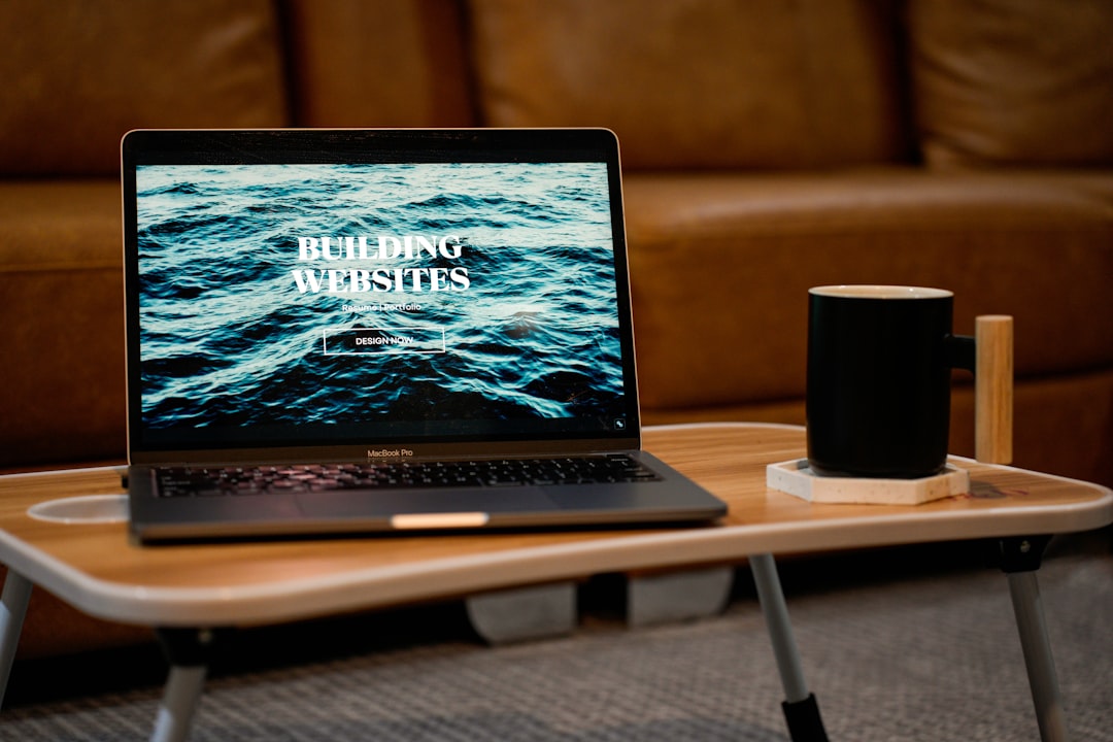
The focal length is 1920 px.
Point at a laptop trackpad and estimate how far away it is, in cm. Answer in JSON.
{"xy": [422, 501], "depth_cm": 100.5}
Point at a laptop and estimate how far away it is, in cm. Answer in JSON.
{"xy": [384, 334], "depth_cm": 114.6}
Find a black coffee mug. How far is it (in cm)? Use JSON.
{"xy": [892, 379], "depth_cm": 106.0}
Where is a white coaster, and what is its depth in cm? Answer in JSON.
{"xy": [864, 485], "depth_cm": 104.8}
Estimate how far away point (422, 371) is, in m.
1.142
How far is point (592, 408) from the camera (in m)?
1.151
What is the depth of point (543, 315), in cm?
116.6
